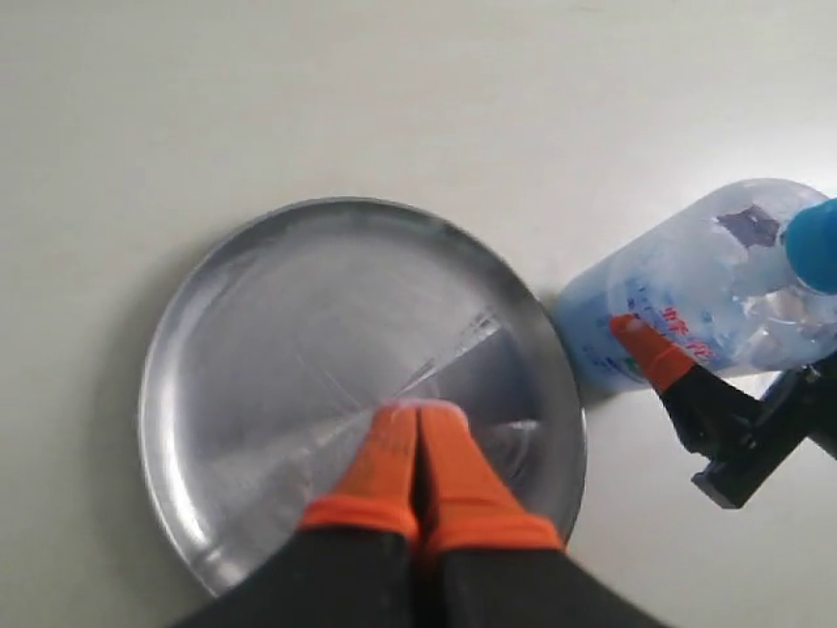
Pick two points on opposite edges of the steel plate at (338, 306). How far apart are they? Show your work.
True span ~ 25.7 cm
Edge pixels: (139, 418), (561, 348)
Span in the image = sqrt((561 - 139)**2 + (418 - 348)**2) = 428 px
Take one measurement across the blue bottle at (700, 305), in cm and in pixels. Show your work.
True span ~ 7.9 cm
Edge pixels: (688, 206), (709, 367)
Span in the image = sqrt((709 - 688)**2 + (367 - 206)**2) = 162 px
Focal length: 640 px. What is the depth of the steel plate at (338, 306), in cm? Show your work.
Distance from the camera = focal length * true span / span in the image = 640 * 25.7 / 428 = 38.4 cm
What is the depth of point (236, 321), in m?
0.362
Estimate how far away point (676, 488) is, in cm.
43.3
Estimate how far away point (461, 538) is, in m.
0.076
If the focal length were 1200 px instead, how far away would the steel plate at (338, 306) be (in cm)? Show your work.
Distance from the camera = focal length * true span / span in the image = 1200 * 25.7 / 428 = 72.1 cm
